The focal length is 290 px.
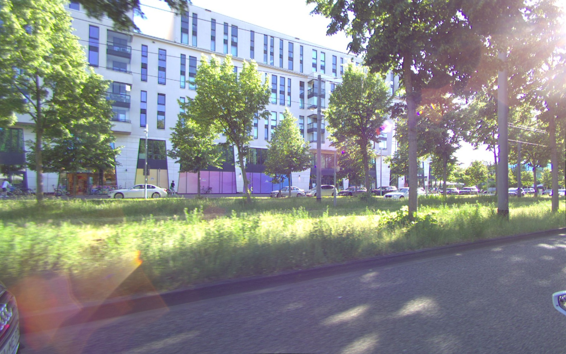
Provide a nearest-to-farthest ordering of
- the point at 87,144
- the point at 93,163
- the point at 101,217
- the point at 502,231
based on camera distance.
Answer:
the point at 502,231 < the point at 101,217 < the point at 87,144 < the point at 93,163

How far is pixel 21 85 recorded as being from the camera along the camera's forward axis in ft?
41.7

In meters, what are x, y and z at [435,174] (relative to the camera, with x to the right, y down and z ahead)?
(25.18, -0.77, 48.57)

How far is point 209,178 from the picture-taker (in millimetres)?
41544

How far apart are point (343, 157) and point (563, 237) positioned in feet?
93.7

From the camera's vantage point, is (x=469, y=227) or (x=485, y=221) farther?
(x=485, y=221)

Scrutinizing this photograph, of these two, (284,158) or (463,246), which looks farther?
(284,158)

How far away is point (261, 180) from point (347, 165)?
15.4 metres

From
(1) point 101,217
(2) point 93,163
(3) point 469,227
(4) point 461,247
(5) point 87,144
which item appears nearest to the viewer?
(4) point 461,247

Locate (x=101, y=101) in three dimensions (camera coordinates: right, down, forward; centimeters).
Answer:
(-857, -350, 1354)

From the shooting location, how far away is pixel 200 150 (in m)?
26.3

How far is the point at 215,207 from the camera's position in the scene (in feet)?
46.6

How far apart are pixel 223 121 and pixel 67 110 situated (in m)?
7.66

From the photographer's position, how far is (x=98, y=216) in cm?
1158

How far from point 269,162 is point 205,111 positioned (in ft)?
56.5

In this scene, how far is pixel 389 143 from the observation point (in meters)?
60.6

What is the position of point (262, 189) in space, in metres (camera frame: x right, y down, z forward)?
(-3.55, 1.55, 45.84)

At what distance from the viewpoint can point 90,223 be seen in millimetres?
8961

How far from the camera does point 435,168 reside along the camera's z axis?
47357 mm

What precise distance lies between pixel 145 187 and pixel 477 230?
26650 mm

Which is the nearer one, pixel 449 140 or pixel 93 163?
pixel 93 163

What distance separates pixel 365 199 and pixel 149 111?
100 feet

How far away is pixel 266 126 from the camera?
4644cm
